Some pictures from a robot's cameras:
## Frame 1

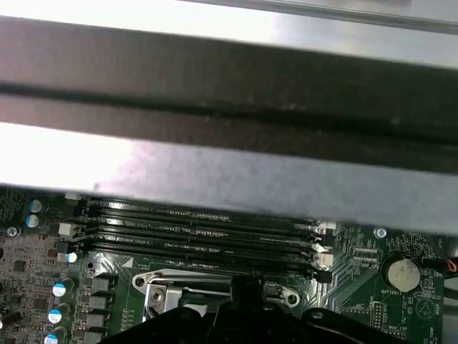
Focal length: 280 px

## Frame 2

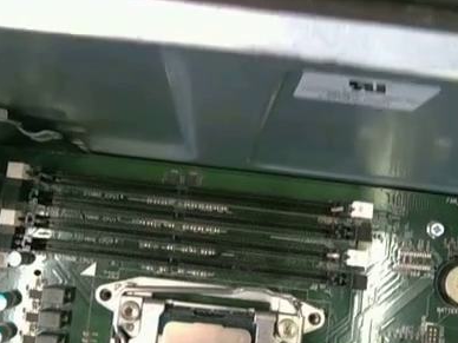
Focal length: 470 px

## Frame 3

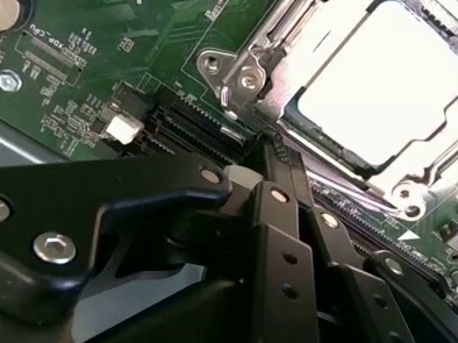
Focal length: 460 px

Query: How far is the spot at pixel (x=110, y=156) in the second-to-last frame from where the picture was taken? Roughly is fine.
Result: 218mm
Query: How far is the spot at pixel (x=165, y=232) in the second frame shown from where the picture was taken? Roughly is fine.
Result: 209mm
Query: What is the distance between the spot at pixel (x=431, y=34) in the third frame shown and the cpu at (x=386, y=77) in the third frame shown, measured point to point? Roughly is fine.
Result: 17mm
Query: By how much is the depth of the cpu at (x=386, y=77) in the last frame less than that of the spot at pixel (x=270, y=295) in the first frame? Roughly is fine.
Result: 29mm
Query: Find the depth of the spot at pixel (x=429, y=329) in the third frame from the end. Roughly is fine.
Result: 176mm
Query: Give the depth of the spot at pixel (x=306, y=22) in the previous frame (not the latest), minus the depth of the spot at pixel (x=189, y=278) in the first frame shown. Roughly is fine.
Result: -104mm
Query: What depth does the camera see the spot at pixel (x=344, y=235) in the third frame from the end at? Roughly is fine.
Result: 180mm
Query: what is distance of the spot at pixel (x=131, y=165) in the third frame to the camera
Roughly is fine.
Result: 105mm
